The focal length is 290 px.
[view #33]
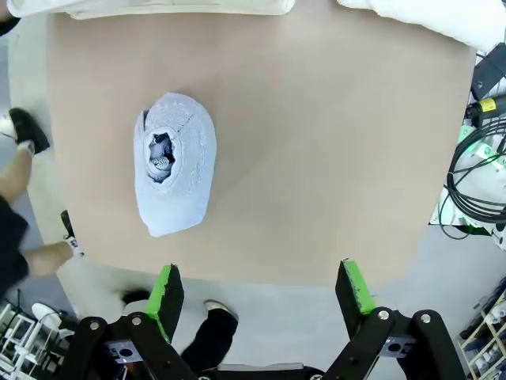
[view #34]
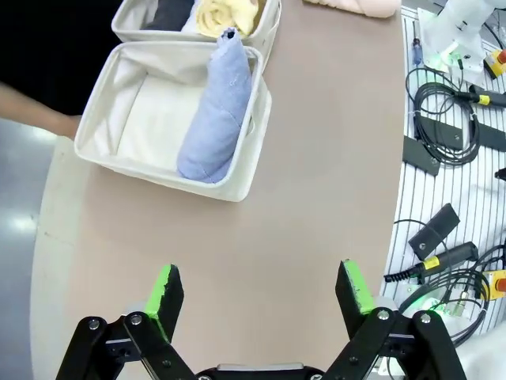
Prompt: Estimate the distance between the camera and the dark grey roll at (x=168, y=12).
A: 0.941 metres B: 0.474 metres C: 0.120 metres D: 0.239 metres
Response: B

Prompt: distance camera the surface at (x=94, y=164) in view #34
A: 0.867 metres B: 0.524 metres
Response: B

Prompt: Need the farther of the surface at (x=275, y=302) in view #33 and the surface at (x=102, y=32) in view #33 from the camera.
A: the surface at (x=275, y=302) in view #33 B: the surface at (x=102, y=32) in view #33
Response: A

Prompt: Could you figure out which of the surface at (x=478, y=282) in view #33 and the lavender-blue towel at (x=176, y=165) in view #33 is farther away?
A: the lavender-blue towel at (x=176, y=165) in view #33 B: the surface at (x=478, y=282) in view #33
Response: B

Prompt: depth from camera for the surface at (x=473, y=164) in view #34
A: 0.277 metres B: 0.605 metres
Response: B

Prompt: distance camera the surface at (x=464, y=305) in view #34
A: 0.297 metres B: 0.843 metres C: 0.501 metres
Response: C

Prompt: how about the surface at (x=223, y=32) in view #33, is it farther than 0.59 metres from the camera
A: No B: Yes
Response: A

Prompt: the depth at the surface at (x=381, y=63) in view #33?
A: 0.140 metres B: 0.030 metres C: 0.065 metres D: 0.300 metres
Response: D

